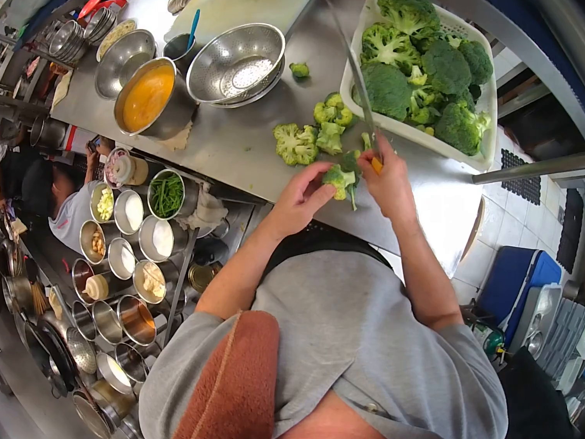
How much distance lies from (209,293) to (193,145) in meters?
0.36

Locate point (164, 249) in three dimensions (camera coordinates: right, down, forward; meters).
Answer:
(-0.353, 0.083, 0.584)

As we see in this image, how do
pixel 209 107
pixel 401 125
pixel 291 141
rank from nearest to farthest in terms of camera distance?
pixel 401 125, pixel 291 141, pixel 209 107

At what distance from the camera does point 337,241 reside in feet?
1.63

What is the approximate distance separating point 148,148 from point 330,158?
470 millimetres

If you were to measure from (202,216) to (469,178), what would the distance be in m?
0.69

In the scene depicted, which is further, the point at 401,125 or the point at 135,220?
the point at 135,220

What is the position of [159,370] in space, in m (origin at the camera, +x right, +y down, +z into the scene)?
(-0.150, 0.171, 0.198)

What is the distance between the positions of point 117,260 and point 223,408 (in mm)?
651

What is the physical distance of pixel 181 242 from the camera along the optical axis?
0.58 meters

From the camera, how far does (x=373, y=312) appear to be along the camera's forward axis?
24.8cm

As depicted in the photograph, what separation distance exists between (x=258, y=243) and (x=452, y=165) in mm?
487

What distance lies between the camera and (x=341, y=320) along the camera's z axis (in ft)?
0.79

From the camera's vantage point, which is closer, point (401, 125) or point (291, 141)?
point (401, 125)

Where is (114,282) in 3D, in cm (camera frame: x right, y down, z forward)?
(-52.4, 18.4, 54.0)

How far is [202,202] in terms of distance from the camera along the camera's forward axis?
1.831 ft

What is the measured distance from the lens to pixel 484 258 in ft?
3.95

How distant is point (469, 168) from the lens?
47.0 centimetres

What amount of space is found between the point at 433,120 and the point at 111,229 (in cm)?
93.0

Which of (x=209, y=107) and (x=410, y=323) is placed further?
(x=209, y=107)

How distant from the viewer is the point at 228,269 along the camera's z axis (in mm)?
376

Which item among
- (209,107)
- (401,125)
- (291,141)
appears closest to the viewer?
(401,125)

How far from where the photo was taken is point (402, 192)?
324 mm
